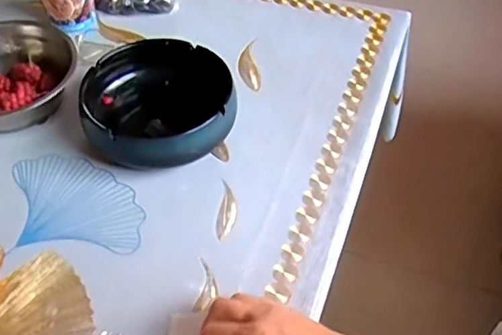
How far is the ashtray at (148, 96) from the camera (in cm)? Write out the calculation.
Edges: (78, 104), (237, 104)
Real size ≈ 17.0 cm
Size in the image = 237 - 78 = 159 px
Focal length ≈ 530 px
Depth = focal length · real size / size in the image = 530 · 17.0 / 159 = 56.7 cm
